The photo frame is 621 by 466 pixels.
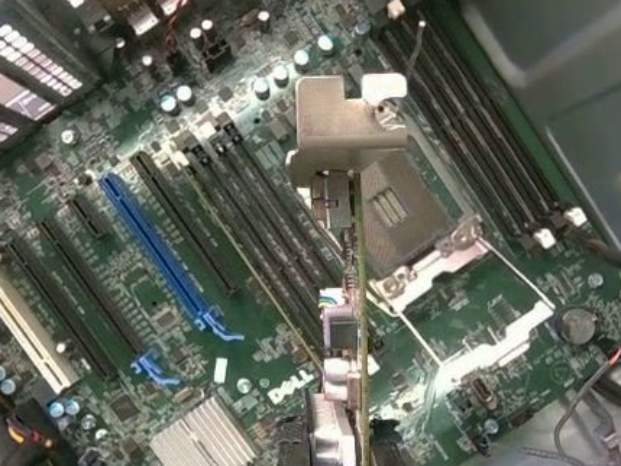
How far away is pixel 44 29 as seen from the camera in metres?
0.235

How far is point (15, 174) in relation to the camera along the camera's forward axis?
30.7 cm

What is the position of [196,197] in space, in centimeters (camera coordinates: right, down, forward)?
(-6.2, -1.9, 30.9)

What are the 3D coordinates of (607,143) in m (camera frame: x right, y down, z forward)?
(0.139, -0.042, 0.271)

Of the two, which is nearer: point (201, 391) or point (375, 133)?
point (375, 133)

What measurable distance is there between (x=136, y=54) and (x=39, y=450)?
8.09 inches

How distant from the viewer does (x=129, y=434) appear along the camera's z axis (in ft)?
1.003

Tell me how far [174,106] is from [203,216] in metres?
0.060

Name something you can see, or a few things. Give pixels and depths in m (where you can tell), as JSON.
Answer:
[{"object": "empty processor socket", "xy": [416, 213], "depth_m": 0.313}, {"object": "gpu", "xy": [343, 350]}]

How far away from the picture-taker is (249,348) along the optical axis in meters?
0.310

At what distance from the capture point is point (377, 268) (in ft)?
1.021

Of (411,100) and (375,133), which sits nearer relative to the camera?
(375,133)

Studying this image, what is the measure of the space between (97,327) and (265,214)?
111 millimetres

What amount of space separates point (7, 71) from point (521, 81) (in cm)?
24.9

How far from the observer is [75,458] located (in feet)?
0.983

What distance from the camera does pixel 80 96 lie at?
1.005 ft

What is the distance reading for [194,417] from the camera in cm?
30.0
